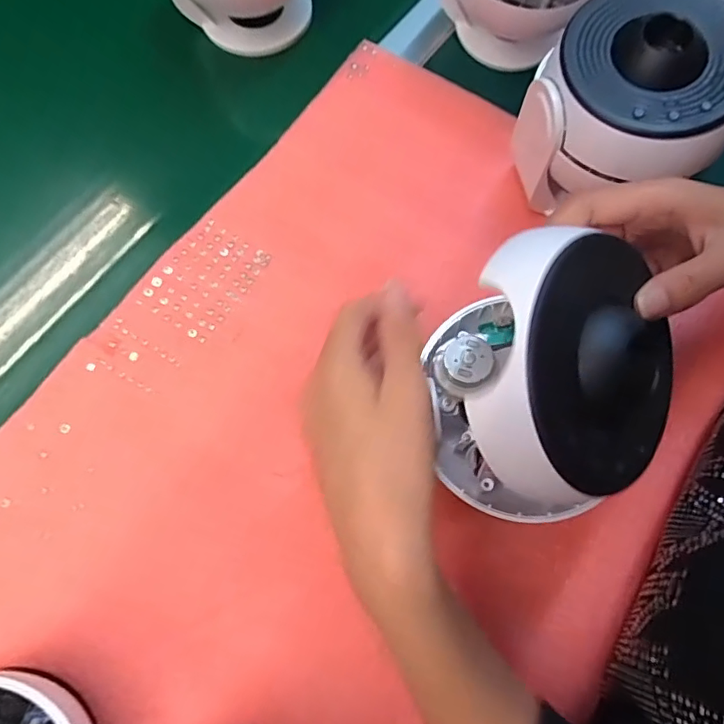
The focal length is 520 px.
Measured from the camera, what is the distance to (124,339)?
371 millimetres

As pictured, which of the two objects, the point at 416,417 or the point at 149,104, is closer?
the point at 416,417

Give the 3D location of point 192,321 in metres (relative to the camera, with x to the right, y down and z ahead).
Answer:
(-0.113, -0.028, 0.372)

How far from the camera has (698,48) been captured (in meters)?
0.259

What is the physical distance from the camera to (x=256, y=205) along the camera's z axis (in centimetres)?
39.4

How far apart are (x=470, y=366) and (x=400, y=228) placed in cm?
17.4

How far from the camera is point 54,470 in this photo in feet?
1.149

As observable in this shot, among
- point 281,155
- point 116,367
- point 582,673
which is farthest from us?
point 281,155

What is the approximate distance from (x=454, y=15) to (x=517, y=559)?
42.0cm

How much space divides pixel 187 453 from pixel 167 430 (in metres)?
0.020

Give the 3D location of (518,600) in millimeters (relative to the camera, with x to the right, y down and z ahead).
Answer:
(96, 145, 313)

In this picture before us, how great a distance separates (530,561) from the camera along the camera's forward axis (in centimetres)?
31.4

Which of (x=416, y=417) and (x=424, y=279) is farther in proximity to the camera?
(x=424, y=279)

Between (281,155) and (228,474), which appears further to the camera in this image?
(281,155)

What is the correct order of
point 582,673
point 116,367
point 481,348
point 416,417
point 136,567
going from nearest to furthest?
point 416,417
point 481,348
point 582,673
point 136,567
point 116,367

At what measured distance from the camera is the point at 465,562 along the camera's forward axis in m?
0.322

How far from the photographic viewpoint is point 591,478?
193mm

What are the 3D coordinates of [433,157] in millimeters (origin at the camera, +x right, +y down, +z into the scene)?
(56, -159, 402)

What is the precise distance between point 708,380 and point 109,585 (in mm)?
405

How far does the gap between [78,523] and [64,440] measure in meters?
0.053

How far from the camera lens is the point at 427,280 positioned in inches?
14.48

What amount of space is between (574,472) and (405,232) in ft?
0.805

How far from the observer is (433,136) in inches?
15.86
